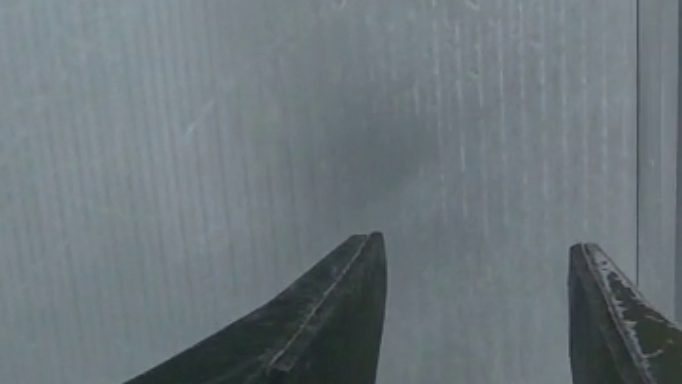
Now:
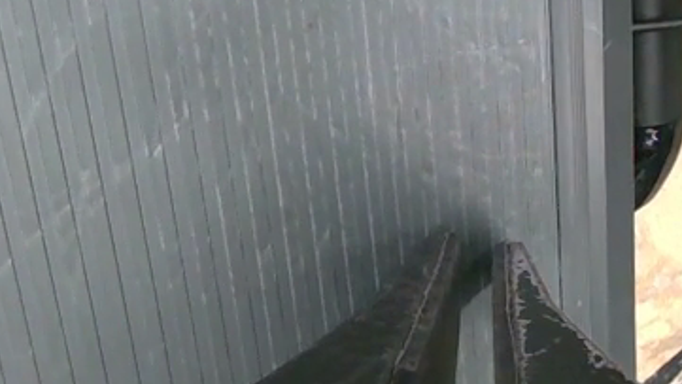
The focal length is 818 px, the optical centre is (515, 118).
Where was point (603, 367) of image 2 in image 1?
on the gripper
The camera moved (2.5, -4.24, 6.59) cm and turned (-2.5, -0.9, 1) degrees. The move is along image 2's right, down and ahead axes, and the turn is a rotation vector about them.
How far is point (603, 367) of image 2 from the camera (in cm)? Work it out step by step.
Same point in image 1: it moves with the camera, so can't triangulate
Estimated depth: about 8.7 cm
